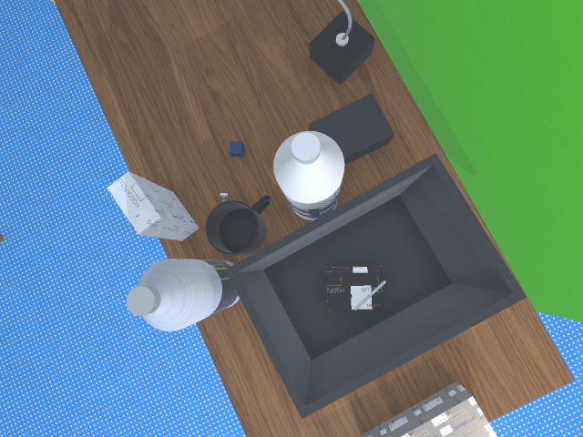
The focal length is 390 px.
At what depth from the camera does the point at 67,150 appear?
5.722ft

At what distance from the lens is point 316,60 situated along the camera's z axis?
28.33 inches

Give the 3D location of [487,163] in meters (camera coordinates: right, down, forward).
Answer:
(0.461, -0.129, 0.906)

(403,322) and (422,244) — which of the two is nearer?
(403,322)

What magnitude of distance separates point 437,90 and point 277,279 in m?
0.643

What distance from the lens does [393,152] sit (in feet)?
2.310

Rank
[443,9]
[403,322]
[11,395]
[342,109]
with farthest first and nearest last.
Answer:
[11,395], [443,9], [342,109], [403,322]

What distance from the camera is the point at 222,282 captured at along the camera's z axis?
0.553m

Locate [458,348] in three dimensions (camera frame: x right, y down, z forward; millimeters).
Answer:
(285, 221, 657)

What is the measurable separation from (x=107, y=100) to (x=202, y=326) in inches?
18.86

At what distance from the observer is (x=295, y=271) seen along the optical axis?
69.2cm

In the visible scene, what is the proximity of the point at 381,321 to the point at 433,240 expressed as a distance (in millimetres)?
165

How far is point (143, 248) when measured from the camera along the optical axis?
1664mm

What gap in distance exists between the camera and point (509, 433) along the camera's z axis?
1.462m

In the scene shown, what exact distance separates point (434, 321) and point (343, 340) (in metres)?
0.206

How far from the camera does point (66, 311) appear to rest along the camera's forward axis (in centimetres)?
166.0

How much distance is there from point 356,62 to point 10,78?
1854mm

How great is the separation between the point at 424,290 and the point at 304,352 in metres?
0.232

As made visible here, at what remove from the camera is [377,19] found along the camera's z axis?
110.3cm

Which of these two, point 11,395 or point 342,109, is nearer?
point 342,109

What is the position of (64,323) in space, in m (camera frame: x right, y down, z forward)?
(-0.975, 0.451, 1.655)

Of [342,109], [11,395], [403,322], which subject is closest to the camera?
[403,322]
